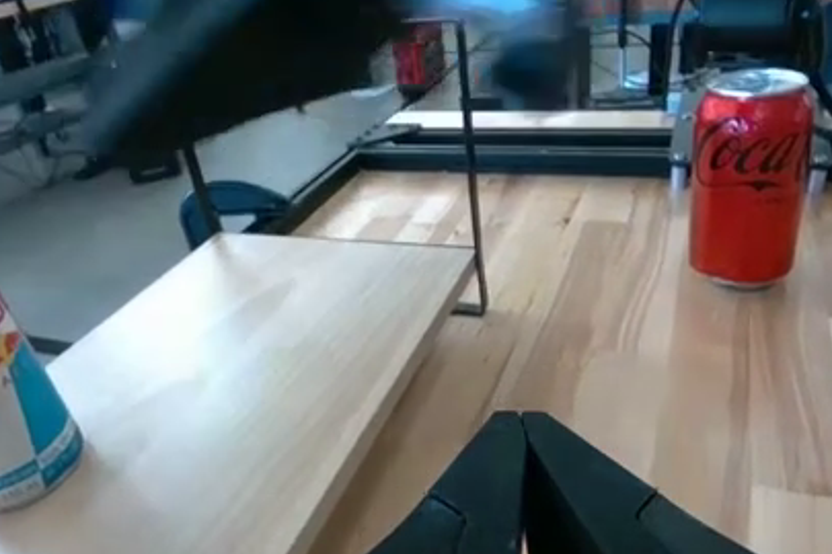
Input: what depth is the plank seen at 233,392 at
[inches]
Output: approximately 12.6 in
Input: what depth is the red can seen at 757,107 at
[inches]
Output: approximately 14.1 in
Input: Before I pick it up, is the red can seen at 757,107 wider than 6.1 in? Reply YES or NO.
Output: NO
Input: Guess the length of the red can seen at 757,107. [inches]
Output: approximately 5.0 in
